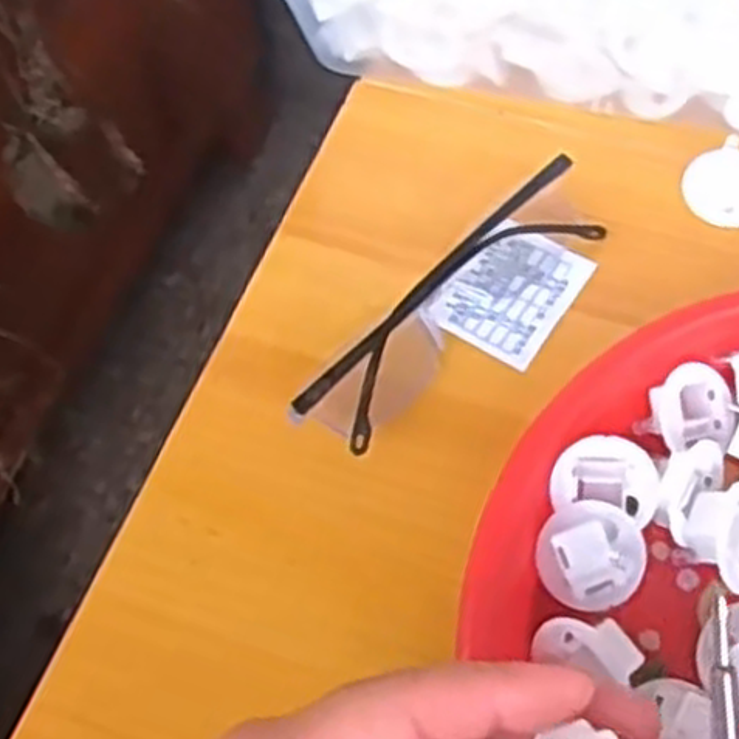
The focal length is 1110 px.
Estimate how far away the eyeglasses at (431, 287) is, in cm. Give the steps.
Edge pixels: (290, 415), (572, 162)
Actual size ≈ 13.1 cm
Size in pixels = √((572 − 290)² + (415 − 162)²) = 379 px
Distance from the camera = focal length × actual size ÷ size in pixels = 1110 × 13.1 ÷ 379 = 38.4 cm
